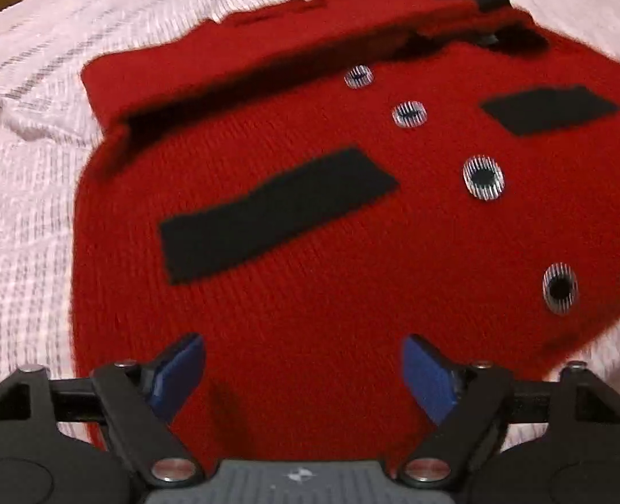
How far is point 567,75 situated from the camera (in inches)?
11.23

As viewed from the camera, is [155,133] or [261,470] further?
[155,133]

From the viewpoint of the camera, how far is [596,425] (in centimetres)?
6.3

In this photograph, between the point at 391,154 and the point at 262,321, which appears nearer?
the point at 262,321

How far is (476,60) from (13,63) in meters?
0.651

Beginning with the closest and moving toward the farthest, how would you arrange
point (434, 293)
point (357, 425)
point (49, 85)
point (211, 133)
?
point (357, 425) < point (434, 293) < point (211, 133) < point (49, 85)

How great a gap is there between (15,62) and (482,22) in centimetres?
65.1

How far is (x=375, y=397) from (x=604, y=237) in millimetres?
146

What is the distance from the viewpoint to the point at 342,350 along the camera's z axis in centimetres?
16.9

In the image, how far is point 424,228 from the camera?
19.9cm

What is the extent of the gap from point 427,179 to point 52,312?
0.682 feet

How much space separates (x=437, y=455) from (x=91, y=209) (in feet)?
0.720

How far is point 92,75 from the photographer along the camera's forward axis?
0.335m

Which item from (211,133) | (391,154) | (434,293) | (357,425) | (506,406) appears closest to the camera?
(506,406)

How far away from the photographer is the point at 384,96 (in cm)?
27.9

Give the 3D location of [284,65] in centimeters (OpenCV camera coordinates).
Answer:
(-1.9, -13.9, 30.1)

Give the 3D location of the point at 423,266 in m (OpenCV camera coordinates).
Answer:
(0.051, 0.006, 0.188)

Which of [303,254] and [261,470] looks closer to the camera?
[261,470]

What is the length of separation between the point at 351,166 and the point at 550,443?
0.186 meters

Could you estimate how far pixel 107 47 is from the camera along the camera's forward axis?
45.2 cm

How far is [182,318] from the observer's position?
180mm

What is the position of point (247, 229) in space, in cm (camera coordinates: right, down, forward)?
(-3.1, -1.1, 20.9)

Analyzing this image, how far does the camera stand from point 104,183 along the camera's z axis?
0.792 ft
